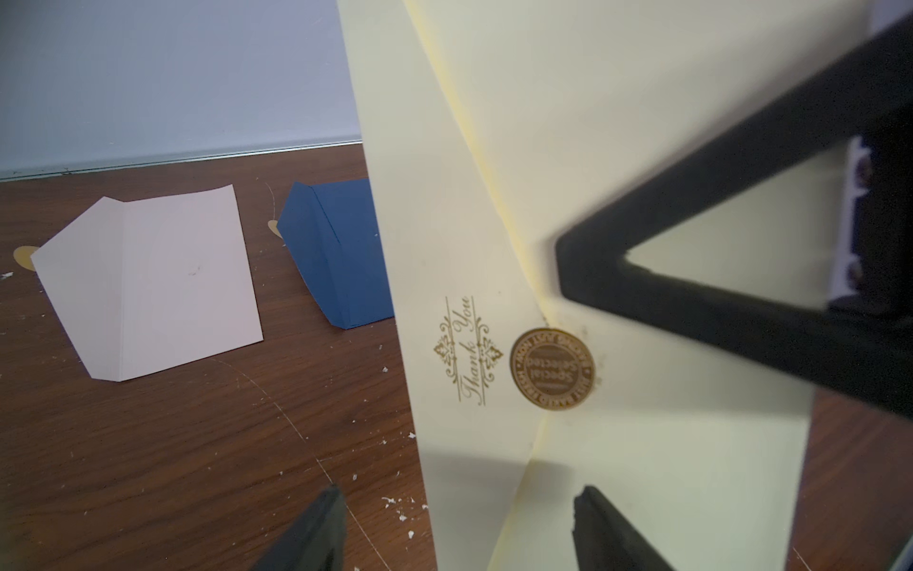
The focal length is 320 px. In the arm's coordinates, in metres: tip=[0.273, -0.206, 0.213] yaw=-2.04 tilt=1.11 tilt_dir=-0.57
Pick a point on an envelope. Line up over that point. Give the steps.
Envelope: pixel (494, 198)
Spot straight below the gripper: (440, 507)
Gap right in the image ~ 0.001 m
Gap up in the image ~ 0.060 m
Image right, in the arm's axes = (cos(yaw), sin(yaw)) = (cos(-2.04), sin(-2.04)) = (-0.452, -0.892)
Image up, in the arm's axes = (-sin(yaw), cos(yaw)) = (0.892, -0.452)
Move = gap right * image right + gap up * image up = 0.001 * (-0.452, -0.892) + 0.060 * (0.892, -0.452) = (0.053, -0.028) m
Goal = tip + move = (0.273, -0.206) + (0.053, -0.028) = (0.326, -0.234) m
Length of the move = sqrt(0.053**2 + (-0.028)**2) = 0.060 m
Already lined up (within 0.02 m)? 0.060 >= 0.02, so no
